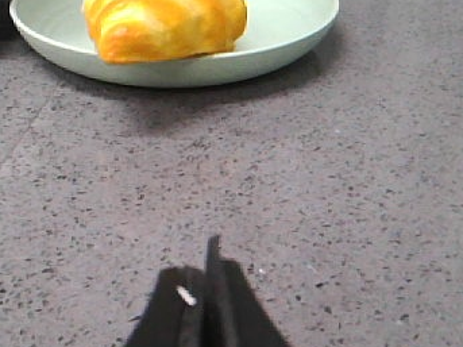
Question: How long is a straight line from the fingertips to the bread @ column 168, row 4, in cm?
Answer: 20.4 cm

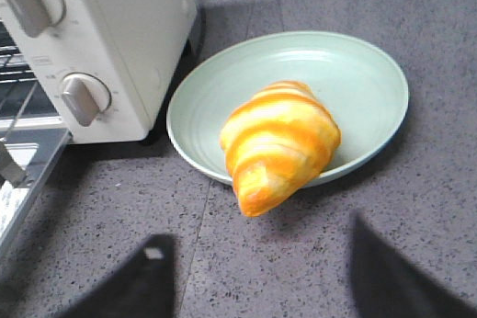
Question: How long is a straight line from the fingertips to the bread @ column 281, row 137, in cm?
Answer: 16.9 cm

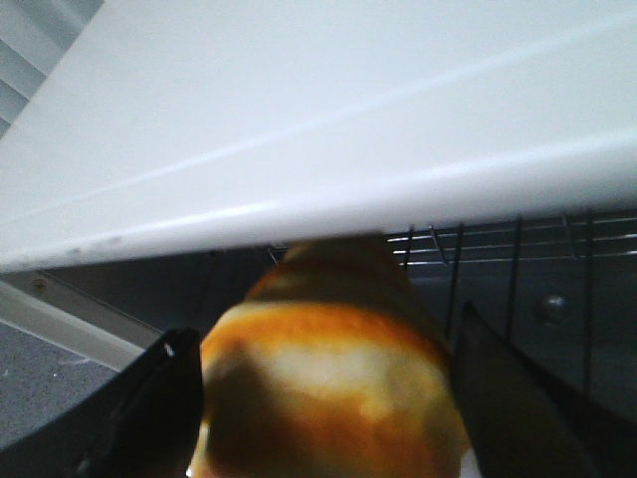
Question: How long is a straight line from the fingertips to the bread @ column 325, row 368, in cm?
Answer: 1.2 cm

